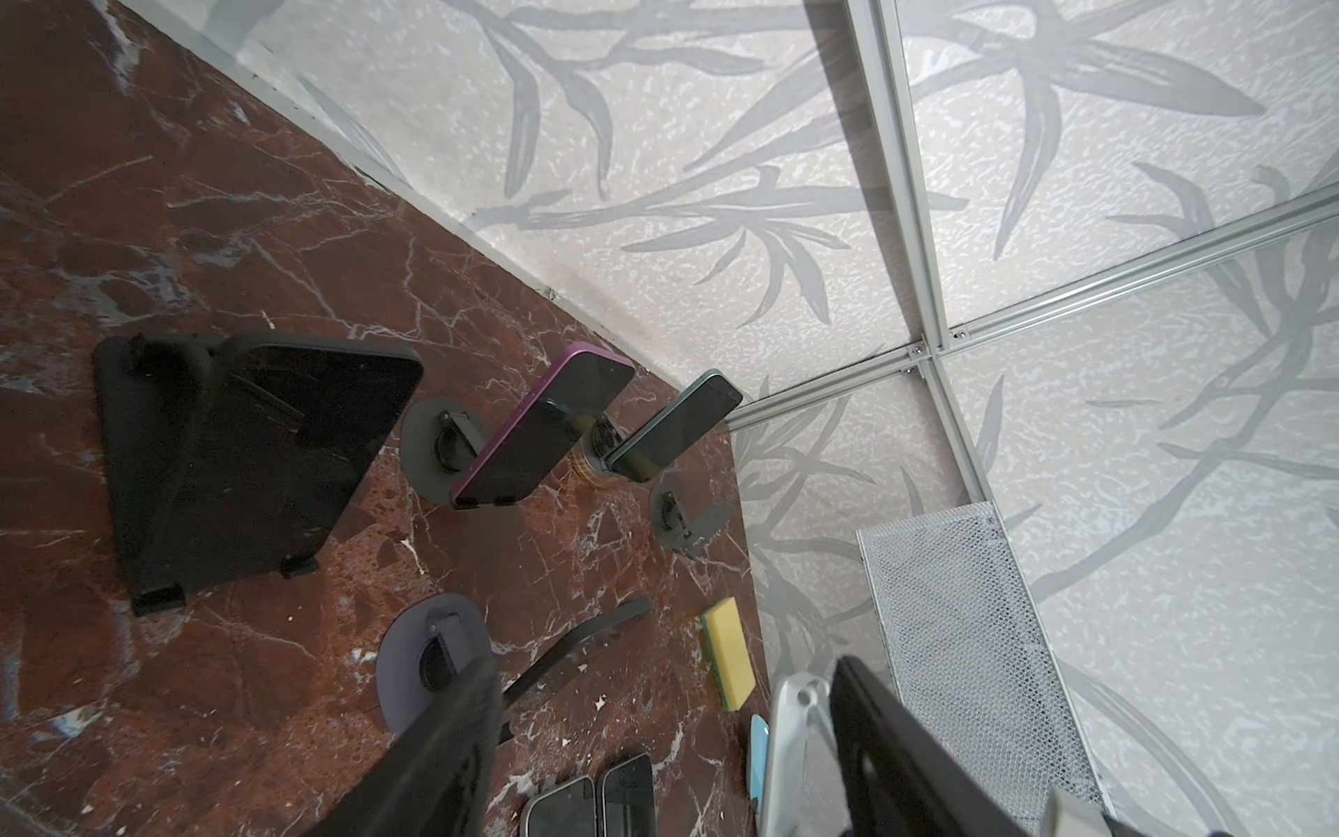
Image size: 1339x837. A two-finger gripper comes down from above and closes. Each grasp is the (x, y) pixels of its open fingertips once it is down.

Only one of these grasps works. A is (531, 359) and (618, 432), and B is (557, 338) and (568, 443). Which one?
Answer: B

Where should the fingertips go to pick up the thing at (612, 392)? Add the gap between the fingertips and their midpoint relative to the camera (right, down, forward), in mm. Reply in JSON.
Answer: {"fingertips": [[570, 338], [588, 465]], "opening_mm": 86, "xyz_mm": [-60, -11, 318]}

